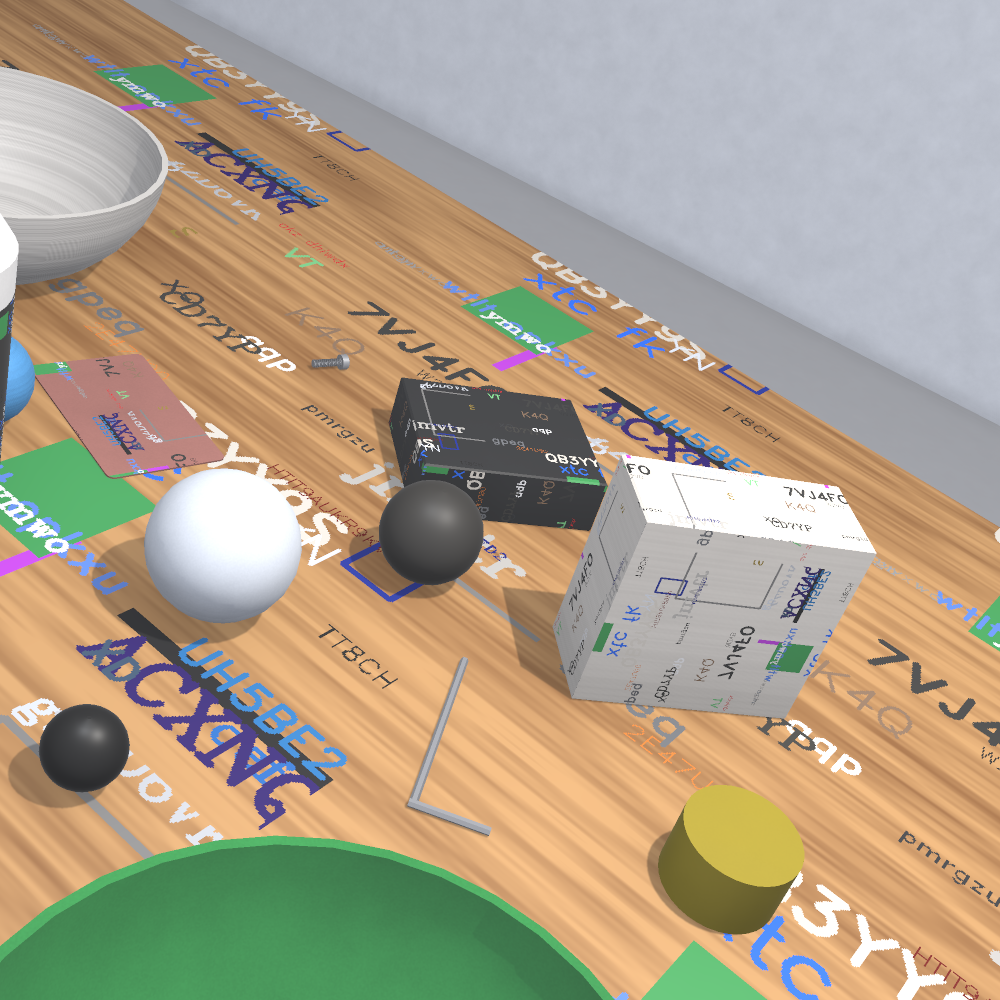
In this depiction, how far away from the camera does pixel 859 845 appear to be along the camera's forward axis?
1.673 ft

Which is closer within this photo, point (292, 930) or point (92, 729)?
point (292, 930)

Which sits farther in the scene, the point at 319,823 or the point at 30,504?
the point at 30,504

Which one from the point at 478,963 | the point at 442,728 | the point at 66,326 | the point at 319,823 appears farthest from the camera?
the point at 66,326

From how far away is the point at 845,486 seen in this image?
729 mm

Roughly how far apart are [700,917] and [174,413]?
0.317 m

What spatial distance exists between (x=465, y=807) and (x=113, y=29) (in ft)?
2.338

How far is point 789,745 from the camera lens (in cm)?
54.5

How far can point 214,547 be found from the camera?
47.4 cm

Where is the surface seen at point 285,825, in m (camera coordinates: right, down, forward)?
(-0.070, 0.106, 0.443)

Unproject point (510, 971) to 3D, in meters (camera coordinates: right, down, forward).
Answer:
(0.003, 0.128, 0.372)

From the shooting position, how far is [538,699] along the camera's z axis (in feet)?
1.724

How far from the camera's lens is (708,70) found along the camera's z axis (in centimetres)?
310.1

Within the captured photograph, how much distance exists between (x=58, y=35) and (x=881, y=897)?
2.531 feet

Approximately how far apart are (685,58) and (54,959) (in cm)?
304.7

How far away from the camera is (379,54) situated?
352.6 cm

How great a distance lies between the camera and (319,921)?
0.377 meters
